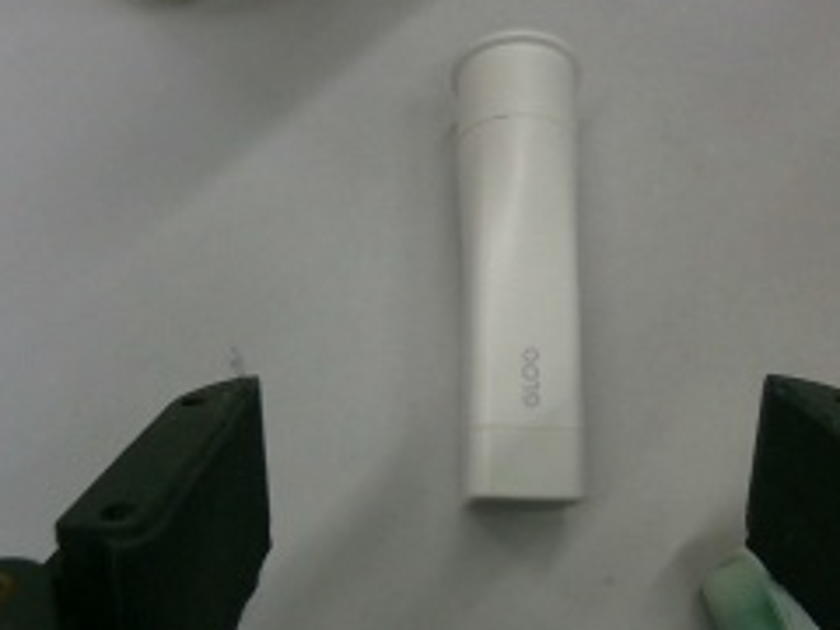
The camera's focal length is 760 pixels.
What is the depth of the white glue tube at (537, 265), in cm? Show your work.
Physical span ≈ 2.0 cm
Opposite edges: (467, 267), (575, 265)
Apparent span = √((575 - 467)² + (267 - 265)²) = 108 px
Depth = focal length × physical span / apparent span = 760 × 2.0 / 108 = 14.1 cm
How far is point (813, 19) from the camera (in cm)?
18.5
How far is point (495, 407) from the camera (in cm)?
12.8
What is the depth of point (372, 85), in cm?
17.0
